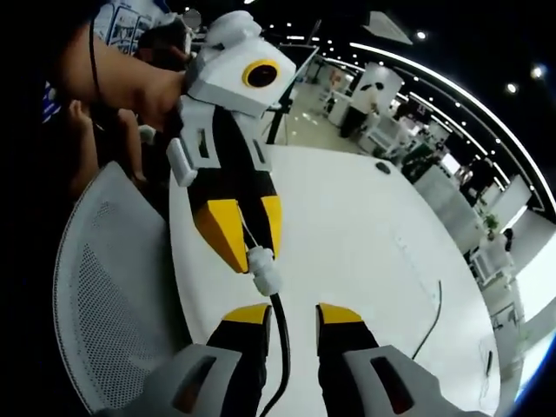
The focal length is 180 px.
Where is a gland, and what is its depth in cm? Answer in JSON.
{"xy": [263, 271], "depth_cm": 11.0}
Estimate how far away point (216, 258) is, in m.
0.302
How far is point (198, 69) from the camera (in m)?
0.080
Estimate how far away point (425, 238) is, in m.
0.594
